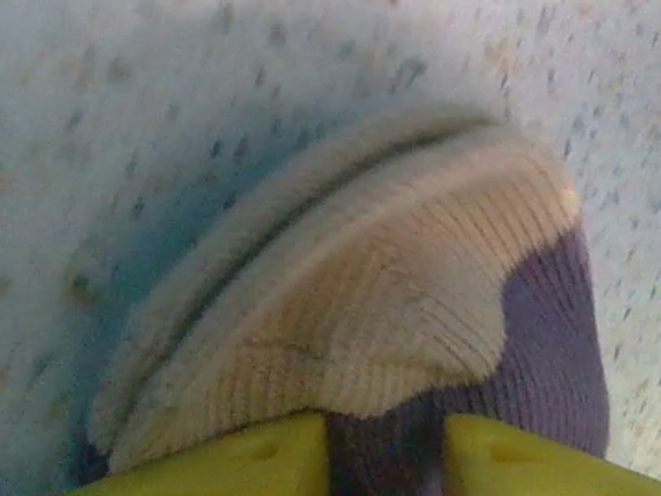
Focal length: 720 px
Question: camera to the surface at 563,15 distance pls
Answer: ~11.9 centimetres

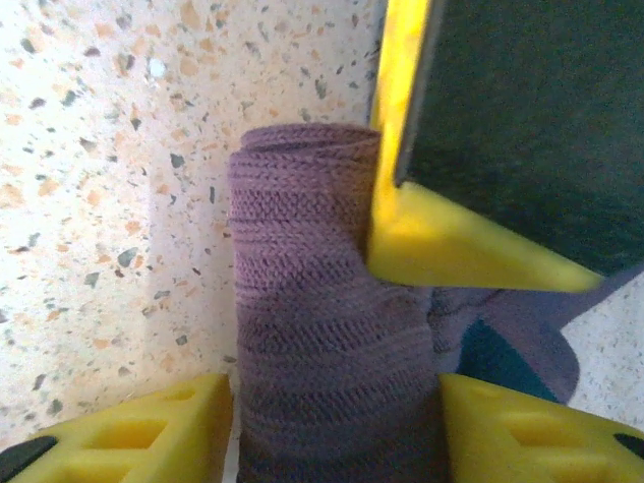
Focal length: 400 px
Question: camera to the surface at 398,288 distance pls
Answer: ~7.9 centimetres

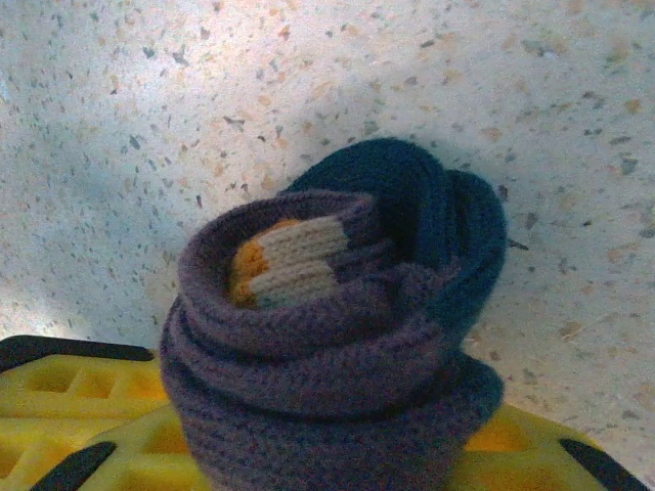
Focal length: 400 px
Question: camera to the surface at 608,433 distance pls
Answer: ~7.8 centimetres

